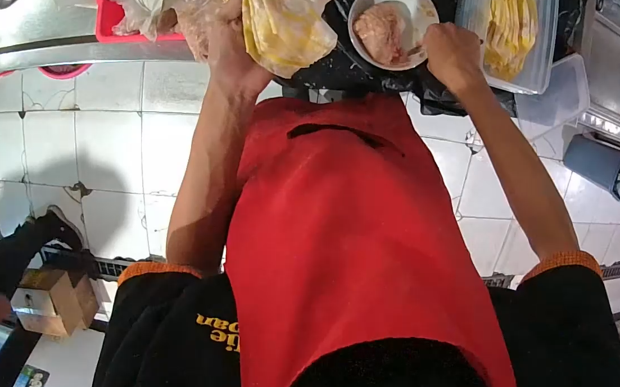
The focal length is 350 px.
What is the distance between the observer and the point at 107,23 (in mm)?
480

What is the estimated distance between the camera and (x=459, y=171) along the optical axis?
5.468 ft

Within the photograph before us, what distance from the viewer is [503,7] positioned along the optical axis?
1.481 feet

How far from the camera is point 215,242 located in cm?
40.8

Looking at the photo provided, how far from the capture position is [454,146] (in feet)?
5.367

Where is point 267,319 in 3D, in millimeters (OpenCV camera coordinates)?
(-31, 86, 228)

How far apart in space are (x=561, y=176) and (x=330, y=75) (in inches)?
73.33

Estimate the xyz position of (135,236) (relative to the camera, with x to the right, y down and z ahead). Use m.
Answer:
(-0.906, 0.217, 1.612)

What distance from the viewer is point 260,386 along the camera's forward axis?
187 millimetres

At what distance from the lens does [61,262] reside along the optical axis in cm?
151.4

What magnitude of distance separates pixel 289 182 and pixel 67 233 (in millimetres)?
1829

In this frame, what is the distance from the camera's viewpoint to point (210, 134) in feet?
1.220

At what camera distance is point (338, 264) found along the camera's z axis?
0.840 feet

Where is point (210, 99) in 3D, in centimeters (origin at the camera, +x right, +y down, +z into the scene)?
(-10.9, -10.1, 35.6)
